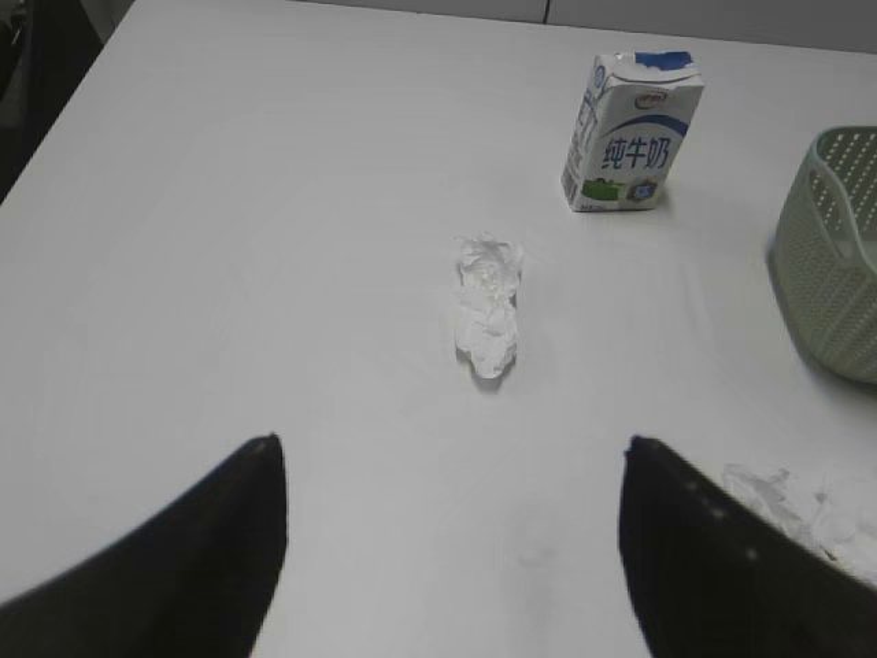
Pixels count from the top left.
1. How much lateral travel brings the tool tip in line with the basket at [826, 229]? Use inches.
right: 8.4 inches
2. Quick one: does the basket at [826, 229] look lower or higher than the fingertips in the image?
higher
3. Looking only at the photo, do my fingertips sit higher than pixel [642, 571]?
yes
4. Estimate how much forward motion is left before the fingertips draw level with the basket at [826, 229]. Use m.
0.277 metres
